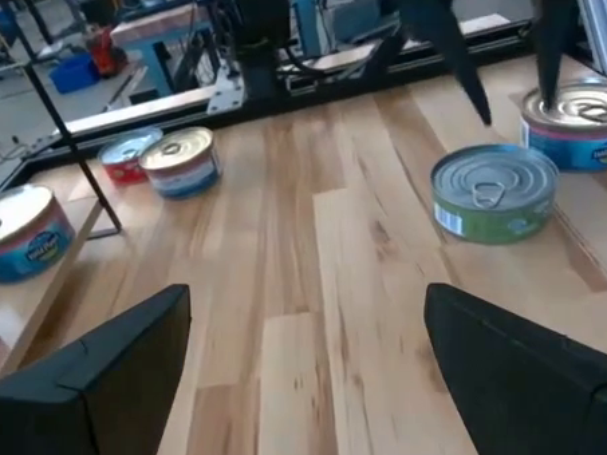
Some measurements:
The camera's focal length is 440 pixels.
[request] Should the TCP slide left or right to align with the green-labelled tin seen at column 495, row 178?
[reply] For the green-labelled tin seen at column 495, row 178, it's right.
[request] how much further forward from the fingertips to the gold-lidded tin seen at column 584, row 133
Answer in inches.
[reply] Estimated 9.2 inches.
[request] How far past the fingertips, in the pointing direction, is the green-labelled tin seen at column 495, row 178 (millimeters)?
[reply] 215 millimeters forward.
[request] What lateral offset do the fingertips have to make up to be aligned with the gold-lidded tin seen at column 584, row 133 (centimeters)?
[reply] I'd say 22.4 centimeters right.
